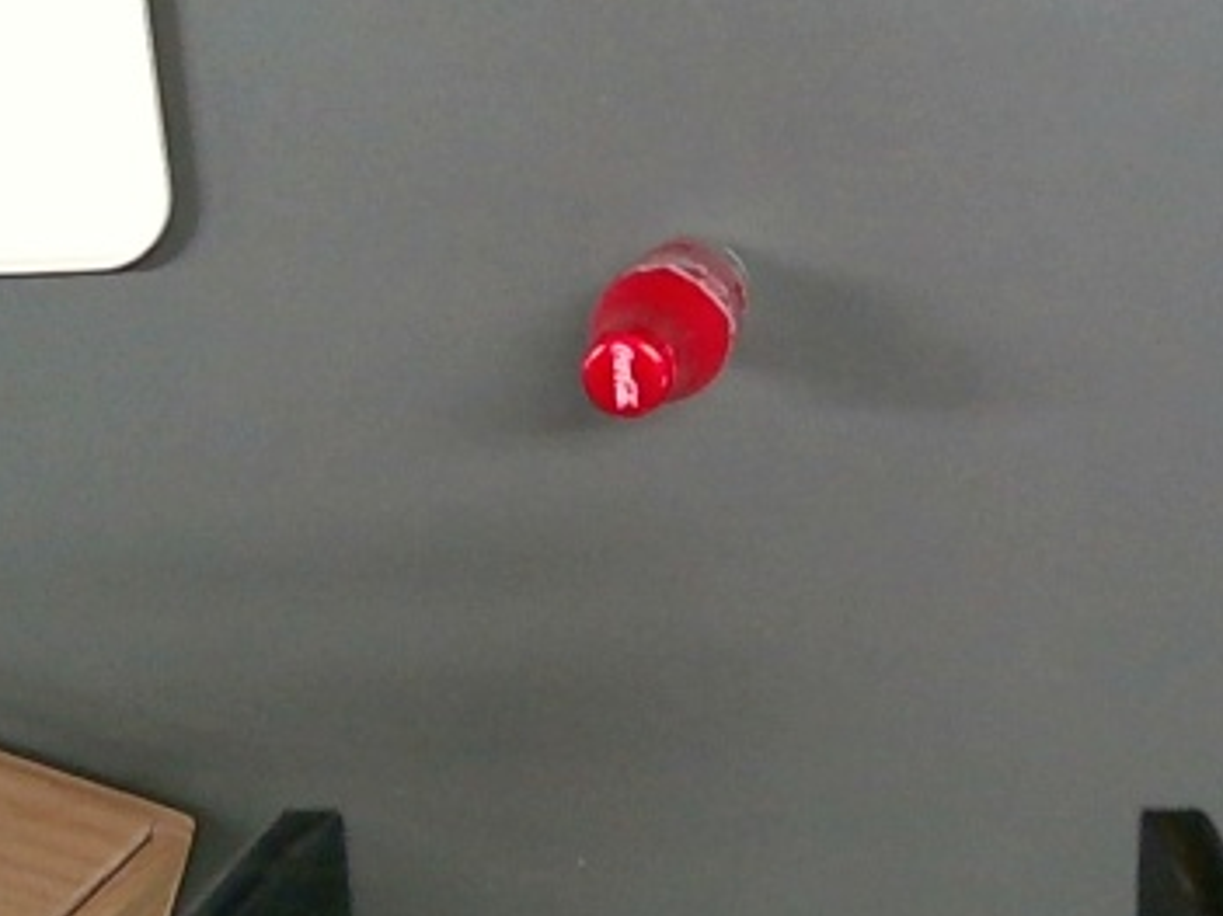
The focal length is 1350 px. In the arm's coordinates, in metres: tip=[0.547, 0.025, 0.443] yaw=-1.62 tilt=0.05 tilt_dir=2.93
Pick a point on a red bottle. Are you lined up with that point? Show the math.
Red bottle: at (660, 332)
Going straight down, the gripper lands at: (805, 316)
Error right in the picture ~ -0.044 m
Error up in the picture ~ 0.018 m
Picture right, in the arm's axes = (cos(yaw), sin(yaw)) = (cos(-1.62), sin(-1.62)) = (-0.049, -0.999)
Picture up, in the arm's axes = (-sin(yaw), cos(yaw)) = (0.999, -0.049)
Move = error right * picture right + error up * picture up = -0.044 * (-0.049, -0.999) + 0.018 * (0.999, -0.049) = (0.020, 0.043) m
New position = tip + move = (0.547, 0.025) + (0.020, 0.043) = (0.567, 0.068) m
Length of the move = sqrt(0.020**2 + 0.043**2) = 0.047 m
Lined up (within 0.02 m)? 0.047 >= 0.02, so no
